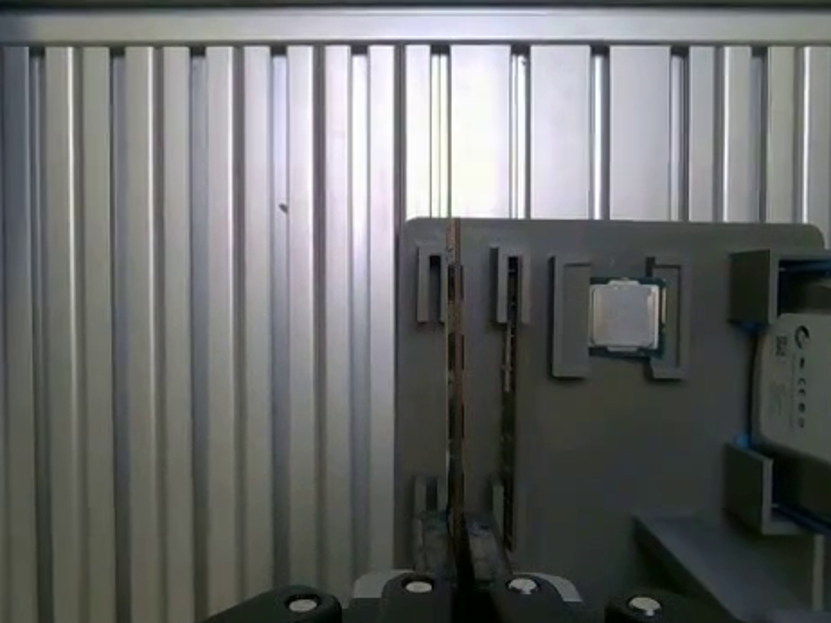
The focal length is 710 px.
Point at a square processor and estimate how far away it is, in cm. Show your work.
Location: (628, 306)
Endpoints: (626, 279), (626, 355)
Size in the image = 355 - 279 = 76 px
Actual size ~ 3.6 cm
Distance = focal length * actual size / size in the image = 710 * 3.6 / 76 = 33.6 cm
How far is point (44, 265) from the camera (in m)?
0.353
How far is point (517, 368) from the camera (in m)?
0.342
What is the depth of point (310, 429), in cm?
35.1
